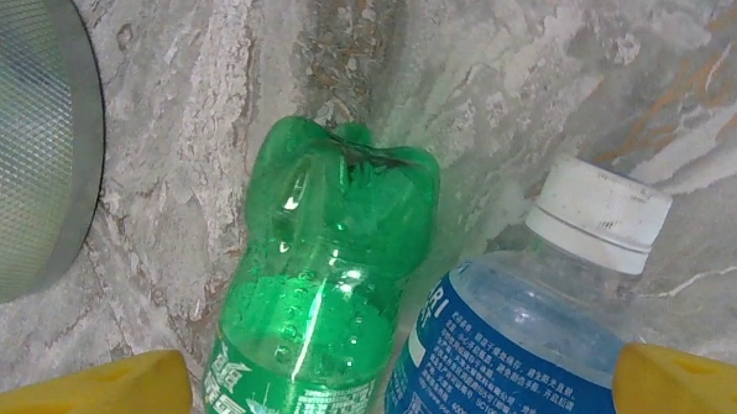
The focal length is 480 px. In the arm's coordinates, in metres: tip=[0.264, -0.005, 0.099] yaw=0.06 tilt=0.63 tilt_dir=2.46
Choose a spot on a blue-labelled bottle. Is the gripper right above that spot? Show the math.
Blue-labelled bottle: pixel (519, 375)
Going straight down, the gripper lands at: (449, 335)
Offset right in the image ≈ 0.018 m
Offset up in the image ≈ -0.006 m
Image right, in the arm's axes = (cos(yaw), sin(yaw)) = (cos(0.06), sin(0.06)) = (0.998, 0.060)
Image up, in the arm's axes = (-sin(yaw), cos(yaw)) = (-0.060, 0.998)
Move = offset right × image right + offset up × image up = 0.018 × (0.998, 0.060) + (-0.006) × (-0.060, 0.998) = (0.018, -0.005) m
Target = tip + move = (0.264, -0.005) + (0.018, -0.005) = (0.282, -0.010) m
Length of the move = √(0.018² + (-0.005)²) = 0.019 m
Lined up (within 0.02 m)? 0.019 < 0.02, so yes
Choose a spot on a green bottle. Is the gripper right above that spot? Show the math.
Green bottle: pixel (323, 300)
Going straight down, the gripper lands at: (449, 335)
Offset right in the image ≈ -0.040 m
Offset up in the image ≈ 0.002 m
Image right, in the arm's axes = (cos(yaw), sin(yaw)) = (cos(0.06), sin(0.06)) = (0.998, 0.060)
Image up, in the arm's axes = (-sin(yaw), cos(yaw)) = (-0.060, 0.998)
Move = offset right × image right + offset up × image up = -0.040 × (0.998, 0.060) + 0.002 × (-0.060, 0.998) = (-0.040, 0.000) m
Target = tip + move = (0.264, -0.005) + (-0.040, 0.000) = (0.224, -0.005) m
Length of the move = √((-0.040)² + 0.000²) = 0.040 m
Lined up (within 0.02 m)? 0.040 ≥ 0.02, so no
